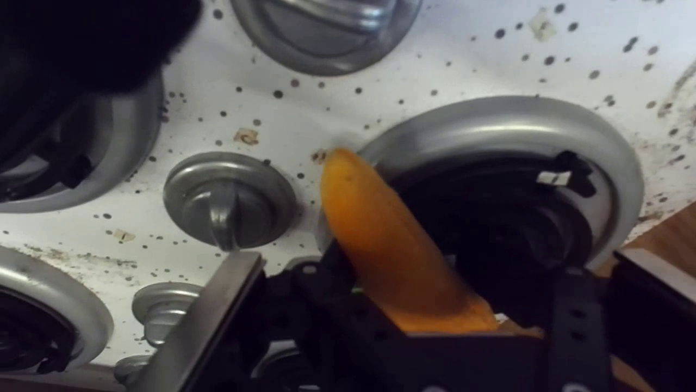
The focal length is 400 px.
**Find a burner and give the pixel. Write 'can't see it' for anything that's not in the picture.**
x=522, y=173

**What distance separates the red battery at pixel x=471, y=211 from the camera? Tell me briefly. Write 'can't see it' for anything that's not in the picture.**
can't see it

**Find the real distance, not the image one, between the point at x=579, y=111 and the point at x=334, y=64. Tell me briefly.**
0.089 m or so.

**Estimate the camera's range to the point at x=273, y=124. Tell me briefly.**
Approximately 0.149 m.

